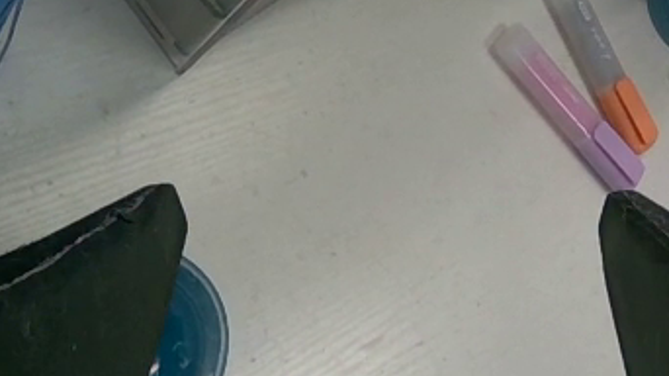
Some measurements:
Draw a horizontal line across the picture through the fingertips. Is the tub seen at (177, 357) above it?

No.

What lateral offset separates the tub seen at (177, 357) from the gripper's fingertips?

Left by 6.8 cm.

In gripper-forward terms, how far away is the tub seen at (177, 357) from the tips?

1.0 cm.

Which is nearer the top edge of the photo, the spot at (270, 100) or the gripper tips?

The spot at (270, 100).

